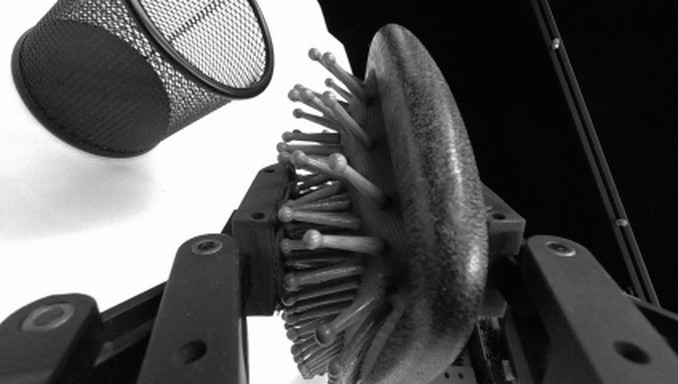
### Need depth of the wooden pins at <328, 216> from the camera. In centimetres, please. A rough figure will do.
9

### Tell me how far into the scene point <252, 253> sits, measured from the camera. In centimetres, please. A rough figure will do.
8

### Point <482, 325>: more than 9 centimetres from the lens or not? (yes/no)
yes

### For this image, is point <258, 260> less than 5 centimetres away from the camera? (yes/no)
no

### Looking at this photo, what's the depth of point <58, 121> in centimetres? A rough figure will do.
18

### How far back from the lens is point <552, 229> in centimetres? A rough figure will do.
106

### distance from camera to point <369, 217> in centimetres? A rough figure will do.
8

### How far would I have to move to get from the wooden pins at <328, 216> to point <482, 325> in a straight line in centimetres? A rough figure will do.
17

